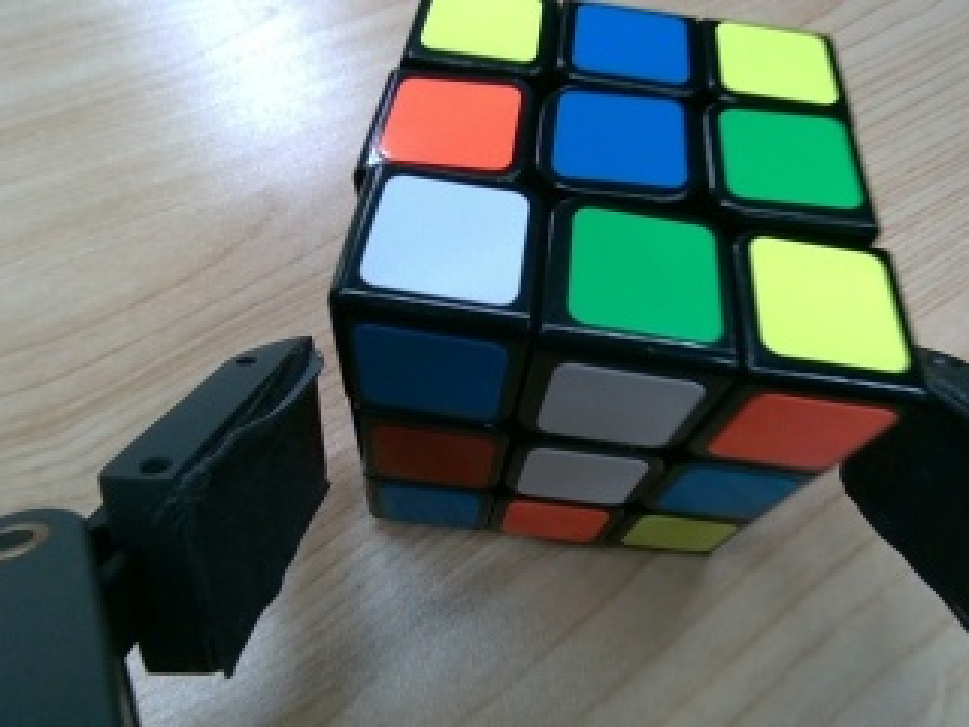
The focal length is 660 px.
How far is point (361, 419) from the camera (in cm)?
6.8
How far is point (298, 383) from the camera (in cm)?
8.1
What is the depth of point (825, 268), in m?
0.060
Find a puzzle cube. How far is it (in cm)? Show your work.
Location: (619, 286)
Edges: (343, 254), (898, 298)
Size in pixels = √((898 − 343)² + (298 − 254)²) = 557 px
Physical size ≈ 4.9 cm
Depth = focal length × physical size ÷ size in pixels = 660 × 4.9 ÷ 557 = 5.8 cm
